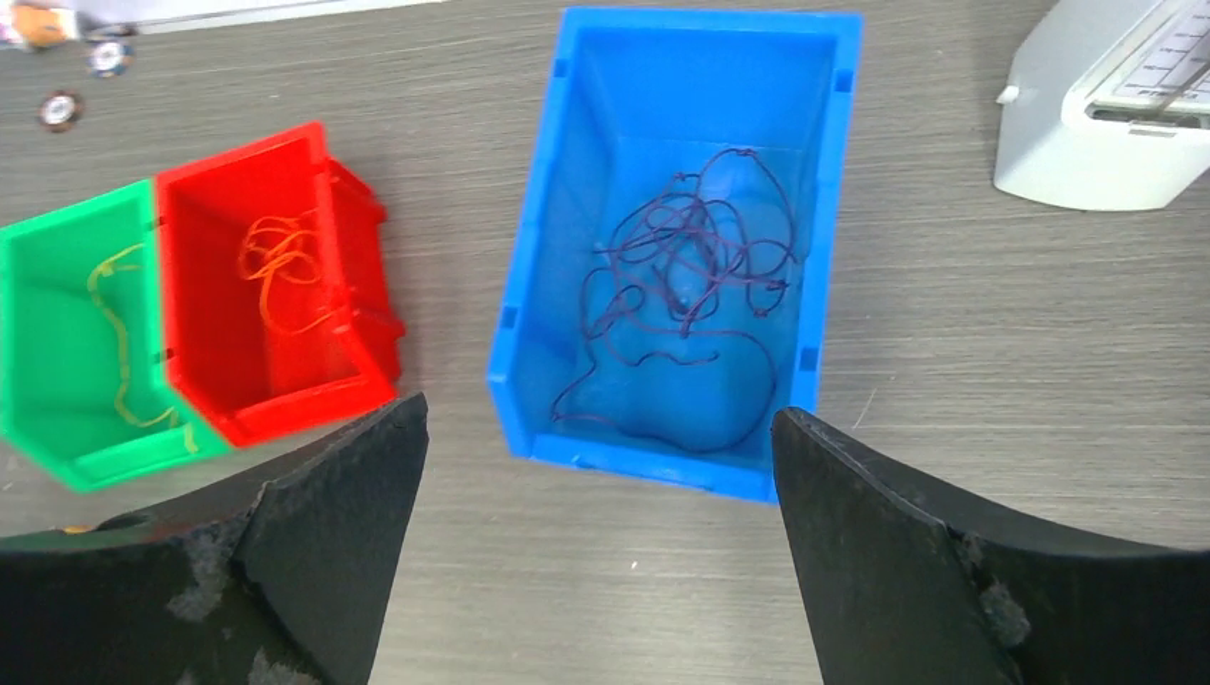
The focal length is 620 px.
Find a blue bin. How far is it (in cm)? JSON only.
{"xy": [537, 286], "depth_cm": 31.3}
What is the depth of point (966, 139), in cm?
38.5
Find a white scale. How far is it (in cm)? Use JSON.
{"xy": [1115, 99], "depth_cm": 30.3}
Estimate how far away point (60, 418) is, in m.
0.406
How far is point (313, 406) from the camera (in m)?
0.386
